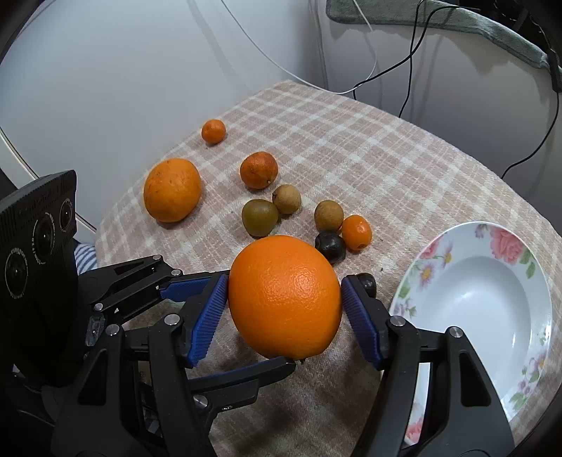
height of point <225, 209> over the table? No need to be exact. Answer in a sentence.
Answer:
Its height is 0.00 metres.
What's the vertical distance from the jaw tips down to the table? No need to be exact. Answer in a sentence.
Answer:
The drop is 0.04 metres.
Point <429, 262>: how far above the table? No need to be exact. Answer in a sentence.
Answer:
Its height is 0.03 metres.
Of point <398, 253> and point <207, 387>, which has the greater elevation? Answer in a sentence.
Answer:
It's point <207, 387>.
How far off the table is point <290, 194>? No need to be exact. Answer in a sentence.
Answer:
Its height is 0.02 metres.
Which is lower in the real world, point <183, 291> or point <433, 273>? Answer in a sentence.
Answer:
It's point <433, 273>.
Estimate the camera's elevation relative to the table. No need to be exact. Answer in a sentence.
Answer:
The camera is at 0.17 metres.
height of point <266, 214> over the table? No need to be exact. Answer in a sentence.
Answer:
Its height is 0.02 metres.
